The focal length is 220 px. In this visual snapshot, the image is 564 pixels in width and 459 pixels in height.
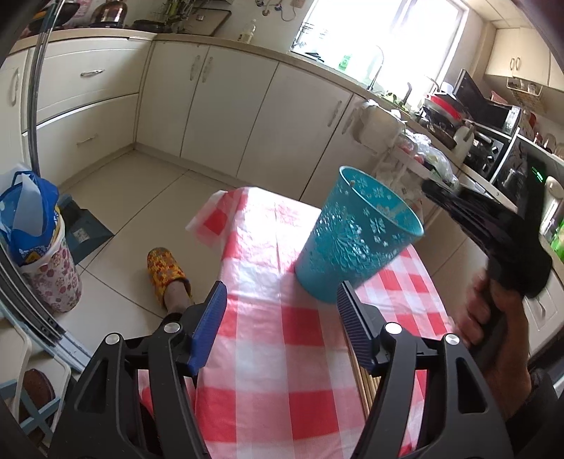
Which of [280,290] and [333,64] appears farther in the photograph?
[333,64]

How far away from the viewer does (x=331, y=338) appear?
0.831ft

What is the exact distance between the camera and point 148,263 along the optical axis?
58.7 cm

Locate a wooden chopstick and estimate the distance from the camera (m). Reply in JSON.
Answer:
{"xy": [359, 379], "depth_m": 0.211}

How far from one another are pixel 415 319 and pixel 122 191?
1.22 meters

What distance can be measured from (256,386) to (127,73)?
1348 mm

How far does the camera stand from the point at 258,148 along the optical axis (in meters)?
1.06

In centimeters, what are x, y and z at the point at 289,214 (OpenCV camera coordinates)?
(1.8, -2.9, 43.0)

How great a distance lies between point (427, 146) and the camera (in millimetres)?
681

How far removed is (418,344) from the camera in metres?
0.07

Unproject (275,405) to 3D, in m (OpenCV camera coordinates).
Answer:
(-0.005, 0.172, 0.161)

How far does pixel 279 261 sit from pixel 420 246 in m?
1.11

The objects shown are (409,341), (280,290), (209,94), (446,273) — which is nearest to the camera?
(409,341)

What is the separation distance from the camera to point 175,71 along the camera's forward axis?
0.82 metres

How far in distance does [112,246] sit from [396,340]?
2.934 ft

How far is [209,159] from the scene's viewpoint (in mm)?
1132

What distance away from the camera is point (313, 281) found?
28.9 cm

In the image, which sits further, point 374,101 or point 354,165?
point 354,165

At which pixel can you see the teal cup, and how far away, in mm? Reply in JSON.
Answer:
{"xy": [356, 240], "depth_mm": 228}

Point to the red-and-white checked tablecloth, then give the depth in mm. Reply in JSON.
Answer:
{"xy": [282, 339], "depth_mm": 228}
